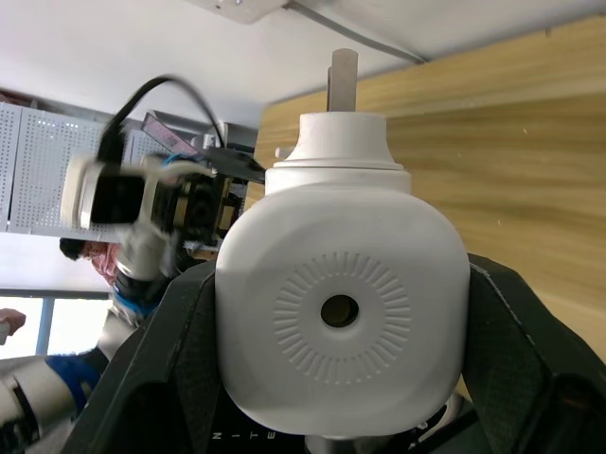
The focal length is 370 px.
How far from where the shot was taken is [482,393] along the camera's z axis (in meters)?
0.076

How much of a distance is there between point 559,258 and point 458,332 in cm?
21.8

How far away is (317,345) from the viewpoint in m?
0.079

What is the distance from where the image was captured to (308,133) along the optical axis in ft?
0.293

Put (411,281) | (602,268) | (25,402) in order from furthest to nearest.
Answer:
(25,402) > (602,268) > (411,281)

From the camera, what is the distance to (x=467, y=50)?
0.377 m

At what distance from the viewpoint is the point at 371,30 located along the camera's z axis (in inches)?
15.26

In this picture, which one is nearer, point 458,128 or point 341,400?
point 341,400

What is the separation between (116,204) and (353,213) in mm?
204

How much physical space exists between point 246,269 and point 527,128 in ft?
0.953

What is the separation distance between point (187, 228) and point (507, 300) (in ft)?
0.750

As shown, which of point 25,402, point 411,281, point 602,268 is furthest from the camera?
point 25,402

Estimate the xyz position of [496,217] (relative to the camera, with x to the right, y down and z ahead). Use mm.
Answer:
(155, -5, 293)

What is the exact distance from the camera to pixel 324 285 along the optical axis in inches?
3.06

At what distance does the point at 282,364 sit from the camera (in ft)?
0.261

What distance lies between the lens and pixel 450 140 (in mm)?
347

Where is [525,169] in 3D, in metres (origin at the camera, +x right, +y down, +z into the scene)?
(0.170, -0.041, 0.279)

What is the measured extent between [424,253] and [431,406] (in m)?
0.035

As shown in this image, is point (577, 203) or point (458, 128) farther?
point (458, 128)

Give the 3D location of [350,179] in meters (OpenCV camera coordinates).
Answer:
(0.011, -0.010, 0.083)

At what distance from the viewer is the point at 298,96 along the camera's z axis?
0.709 metres

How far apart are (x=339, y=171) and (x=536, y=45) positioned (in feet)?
0.976

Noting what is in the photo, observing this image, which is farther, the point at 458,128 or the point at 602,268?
the point at 458,128
